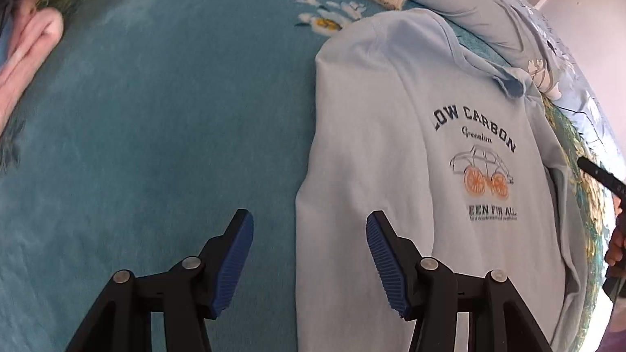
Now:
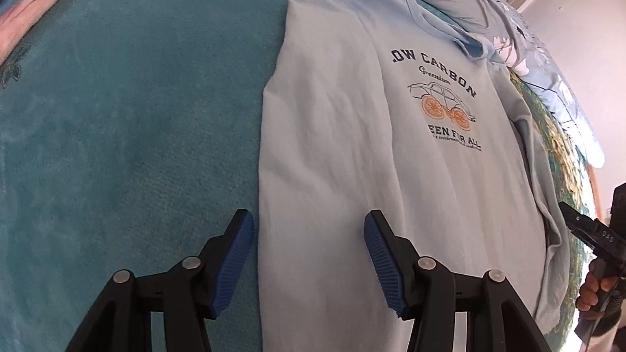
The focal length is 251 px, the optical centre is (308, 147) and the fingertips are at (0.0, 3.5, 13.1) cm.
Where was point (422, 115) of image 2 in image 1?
[464, 197]
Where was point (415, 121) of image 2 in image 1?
[457, 209]
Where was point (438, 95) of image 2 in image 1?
[480, 161]
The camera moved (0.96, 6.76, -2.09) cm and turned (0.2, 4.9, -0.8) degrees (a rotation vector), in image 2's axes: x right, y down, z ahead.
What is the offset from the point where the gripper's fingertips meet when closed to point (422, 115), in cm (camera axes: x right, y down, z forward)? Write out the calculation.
Same point in image 1: (464, 197)
Lens distortion: too large to triangulate
Estimated depth ≈ 18.5 cm
Right of the camera ≈ 9.1 cm
Down from the camera ≈ -2.6 cm
From the fingertips = (right, down, depth) − fingertips = (9.1, -2.6, 18.5) − (0.0, 3.5, 13.1) = (9.1, -6.1, 5.4) cm
Is that point where the fingertips would close? no
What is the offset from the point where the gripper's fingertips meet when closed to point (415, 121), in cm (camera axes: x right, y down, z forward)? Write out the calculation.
Same point in image 1: (457, 209)
Lens distortion: too large to triangulate
Estimated depth ≈ 17.5 cm
Right of the camera ≈ 8.0 cm
Down from the camera ≈ -2.0 cm
From the fingertips = (right, down, depth) − fingertips = (8.0, -2.0, 17.5) − (0.0, 3.5, 13.1) = (8.0, -5.5, 4.4) cm
Is that point where the fingertips would close? no
